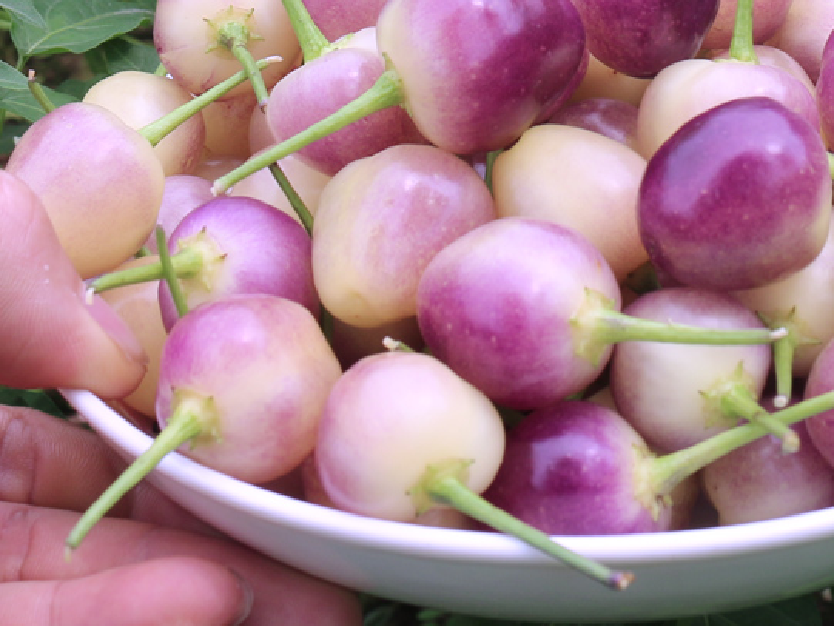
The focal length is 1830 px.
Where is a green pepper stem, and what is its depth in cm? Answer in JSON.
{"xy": [520, 529], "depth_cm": 22.8}
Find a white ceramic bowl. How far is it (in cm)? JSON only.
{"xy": [659, 557], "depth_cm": 23.1}
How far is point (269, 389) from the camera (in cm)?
24.4
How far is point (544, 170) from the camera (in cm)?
26.7
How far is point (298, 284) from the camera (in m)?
0.27
